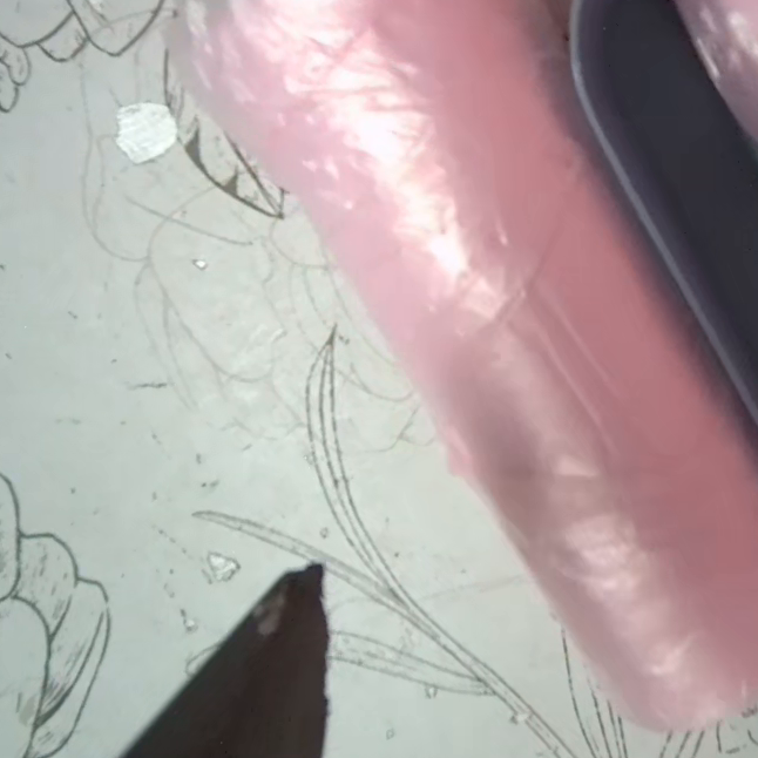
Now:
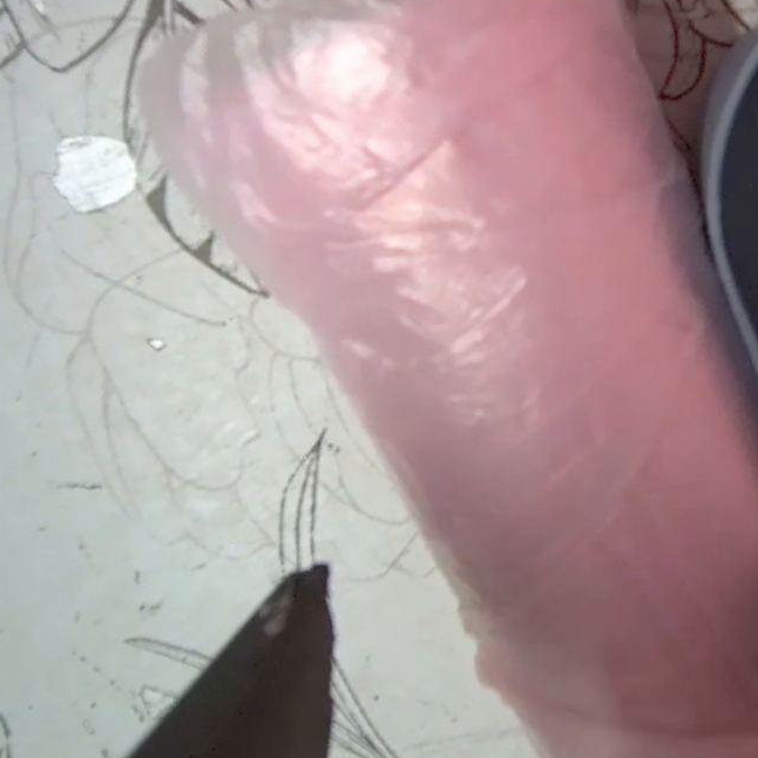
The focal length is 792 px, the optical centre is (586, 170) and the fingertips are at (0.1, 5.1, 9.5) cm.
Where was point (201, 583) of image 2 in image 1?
[248, 462]
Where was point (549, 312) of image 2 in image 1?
[454, 149]
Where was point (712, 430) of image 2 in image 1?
[595, 239]
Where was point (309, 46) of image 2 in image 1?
out of view
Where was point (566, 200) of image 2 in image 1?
[459, 65]
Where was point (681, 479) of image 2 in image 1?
[571, 276]
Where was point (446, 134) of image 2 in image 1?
[367, 22]
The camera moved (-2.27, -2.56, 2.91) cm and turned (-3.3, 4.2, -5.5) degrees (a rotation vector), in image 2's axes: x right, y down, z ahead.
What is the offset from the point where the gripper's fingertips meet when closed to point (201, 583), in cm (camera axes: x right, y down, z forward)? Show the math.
In image 1: (248, 462)
Lens distortion: small
With the camera's turn undone = (248, 462) rotated by (3.3, -4.2, 5.5) degrees = (159, 384)
Parallax in y = 384 - 583 = -199 px
Pixels from centre = 384 - 170 = 214 px
Depth = (focal length × move down - pixels from centre × move ahead) / parallax = (792 × (-2.56) - 214 × 2.91) / (-199) = (-2027.52 - 622.74) / (-199) = -2650.26 / (-199) = 13.3 cm
Right of the camera ≈ -6.5 cm
Down from the camera ≈ 6.5 cm
Offset = (right, down, depth) - fingertips = (-6.5, 6.5, 13.3) - (0.1, 5.1, 9.5) = (-6.6, 1.4, 3.8) cm
Between the fingers? no
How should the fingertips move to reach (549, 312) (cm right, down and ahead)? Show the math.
In image 1: (454, 149)
Lens distortion: small
With the camera's turn undone = (454, 149) rotated by (3.3, -4.2, 5.5) degrees = (398, 87)
Parallax in y = 87 - 312 = -225 px
Pixels from centre = 87 - 170 = -83 px
Depth = (focal length × move down - pixels from centre × move ahead) / parallax = (792 × (-2.56) - (-83) × 2.91) / (-225) = (-2027.52 - (-241.53)) / (-225) = -1785.99 / (-225) = 7.9 cm
Right of the camera = (x - centre x) × depth / focal length = (549 - 586) × 7.9 / 792 = -0.4 cm
Down from the camera = (y - centre y) × depth / focal length = (312 - 170) × 7.9 / 792 = 1.4 cm
Offset = (right, down, depth) - fingertips = (-0.4, 1.4, 7.9) - (0.1, 5.1, 9.5) = (-0.5, -3.7, -1.6) cm
Between the fingers? no
